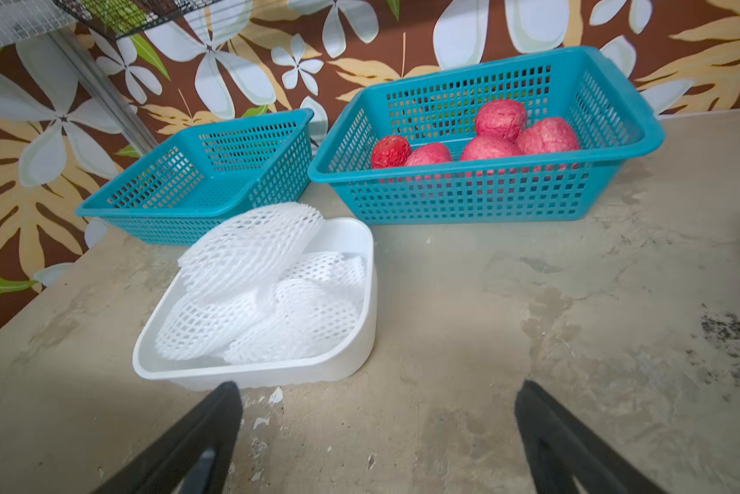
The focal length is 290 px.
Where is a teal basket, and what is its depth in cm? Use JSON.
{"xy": [570, 84], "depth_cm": 42.0}
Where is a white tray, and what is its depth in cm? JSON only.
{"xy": [344, 235], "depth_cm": 35.0}
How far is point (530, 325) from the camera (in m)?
0.27
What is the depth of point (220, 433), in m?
0.08
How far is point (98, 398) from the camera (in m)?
0.34
